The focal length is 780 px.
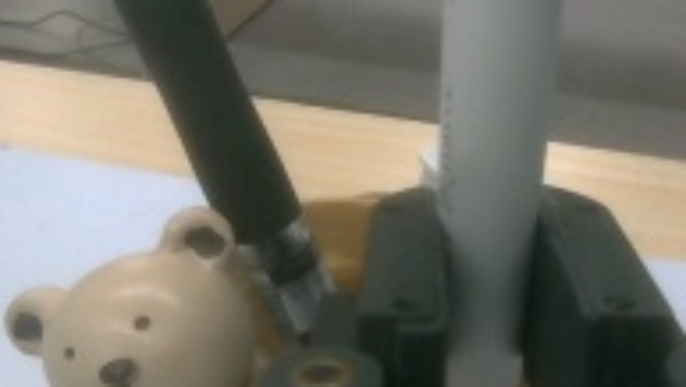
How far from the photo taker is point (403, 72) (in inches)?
67.53

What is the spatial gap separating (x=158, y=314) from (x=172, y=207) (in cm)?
19.1

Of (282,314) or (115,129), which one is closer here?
(282,314)

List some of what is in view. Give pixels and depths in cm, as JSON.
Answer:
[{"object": "white pen", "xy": [499, 79], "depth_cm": 8.2}, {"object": "black pen", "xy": [197, 104], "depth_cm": 10.3}]

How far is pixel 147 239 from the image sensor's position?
0.901ft

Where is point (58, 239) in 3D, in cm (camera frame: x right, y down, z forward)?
(-9.7, 1.6, 27.5)

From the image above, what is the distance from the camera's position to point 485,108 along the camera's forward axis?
0.276ft

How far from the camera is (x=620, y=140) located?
1.527 meters

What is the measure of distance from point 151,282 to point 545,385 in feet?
0.169

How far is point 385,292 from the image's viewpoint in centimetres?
8.0

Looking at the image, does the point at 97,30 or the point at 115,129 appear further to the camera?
the point at 97,30

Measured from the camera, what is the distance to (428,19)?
1.936m

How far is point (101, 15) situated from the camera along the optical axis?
2.019 metres

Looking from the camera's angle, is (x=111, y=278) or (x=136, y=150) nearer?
(x=111, y=278)

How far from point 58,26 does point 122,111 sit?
1.736 meters

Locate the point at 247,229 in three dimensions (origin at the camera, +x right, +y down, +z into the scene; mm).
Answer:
(-13, 5, 108)

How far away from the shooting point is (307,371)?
7.1cm

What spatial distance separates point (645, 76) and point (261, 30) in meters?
0.918
